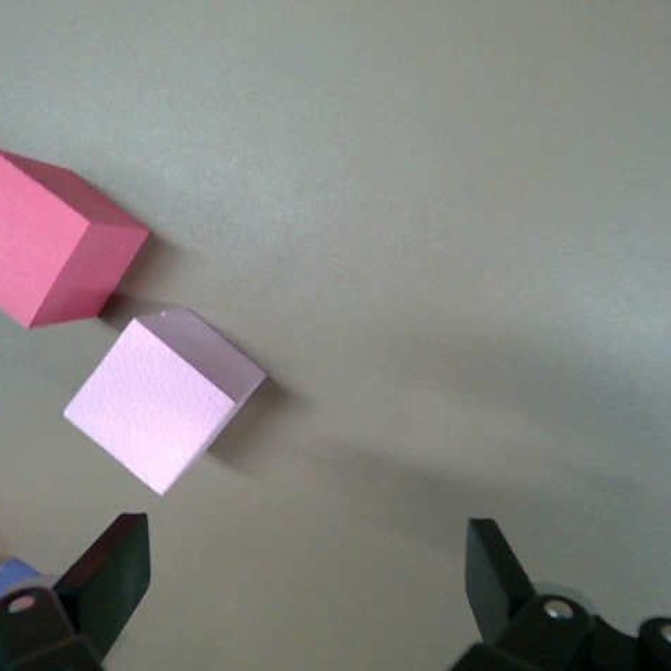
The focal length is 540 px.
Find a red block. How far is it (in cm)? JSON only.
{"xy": [32, 235], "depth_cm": 24.4}
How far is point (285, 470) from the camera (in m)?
0.311
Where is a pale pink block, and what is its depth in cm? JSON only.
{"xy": [164, 400], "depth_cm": 24.8}
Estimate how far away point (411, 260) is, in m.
0.289
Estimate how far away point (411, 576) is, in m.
0.313
